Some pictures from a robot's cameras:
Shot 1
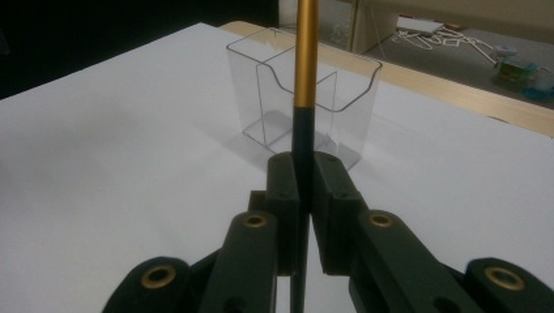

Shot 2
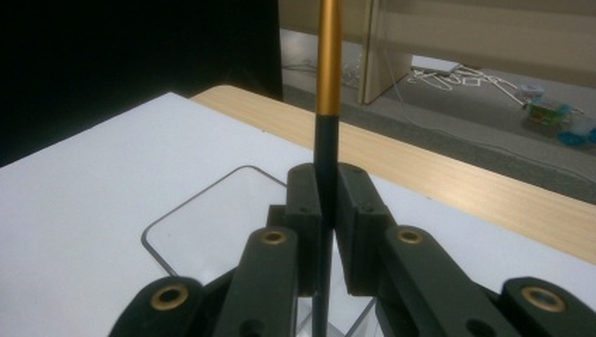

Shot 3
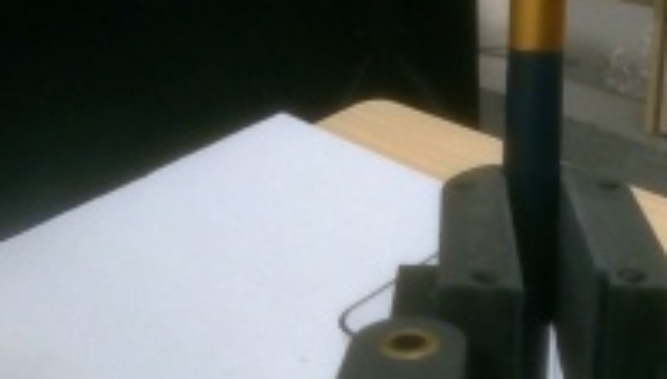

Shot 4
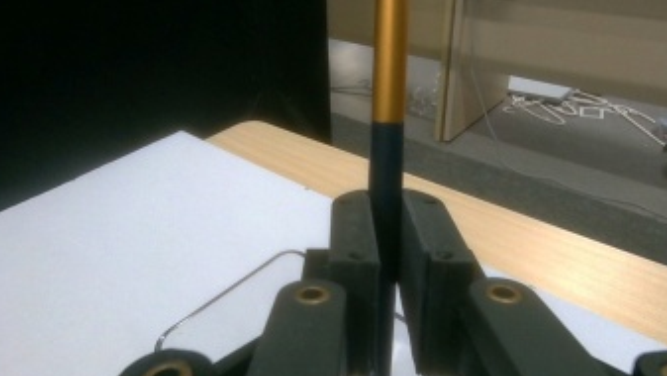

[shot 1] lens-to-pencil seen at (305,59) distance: 9.4 centimeters
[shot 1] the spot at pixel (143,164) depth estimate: 30.5 centimeters
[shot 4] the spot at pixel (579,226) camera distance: 138.7 centimeters
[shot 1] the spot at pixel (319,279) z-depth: 21.6 centimeters
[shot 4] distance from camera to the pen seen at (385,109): 9.7 centimeters
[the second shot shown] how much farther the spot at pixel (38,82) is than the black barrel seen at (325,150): 59.7 centimeters
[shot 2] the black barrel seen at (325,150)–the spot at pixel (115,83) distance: 94.1 centimeters
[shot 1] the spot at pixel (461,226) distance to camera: 23.9 centimeters
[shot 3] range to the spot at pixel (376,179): 51.5 centimeters
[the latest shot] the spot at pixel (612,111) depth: 199.3 centimeters
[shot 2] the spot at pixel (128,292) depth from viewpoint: 22.0 centimeters
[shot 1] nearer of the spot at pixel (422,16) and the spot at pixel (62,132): The spot at pixel (62,132)
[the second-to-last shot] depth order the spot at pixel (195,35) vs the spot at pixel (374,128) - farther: The spot at pixel (195,35)
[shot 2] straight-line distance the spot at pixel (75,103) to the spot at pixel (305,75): 160.3 centimeters
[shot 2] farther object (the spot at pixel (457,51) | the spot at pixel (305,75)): The spot at pixel (305,75)
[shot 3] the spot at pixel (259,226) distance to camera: 48.4 centimeters
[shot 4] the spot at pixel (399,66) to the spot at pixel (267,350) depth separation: 3.9 centimeters
